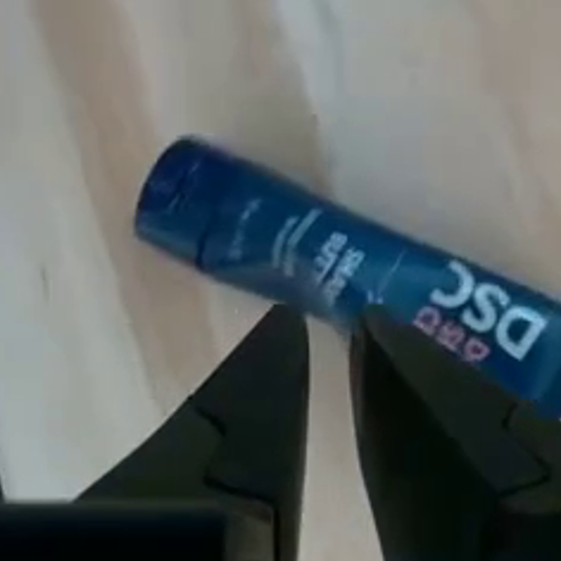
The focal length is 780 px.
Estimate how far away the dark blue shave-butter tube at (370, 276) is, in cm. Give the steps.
Physical size ≈ 2.2 cm
Endpoints: (347, 329), (391, 232)
Size in the image = sqrt((391 - 347)^2 + (329 - 232)^2) = 107 px
Distance = focal length * physical size / size in the image = 780 * 2.2 / 107 = 16.0 cm
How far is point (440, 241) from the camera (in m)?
0.174
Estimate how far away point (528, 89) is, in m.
0.163
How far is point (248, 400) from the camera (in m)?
0.077
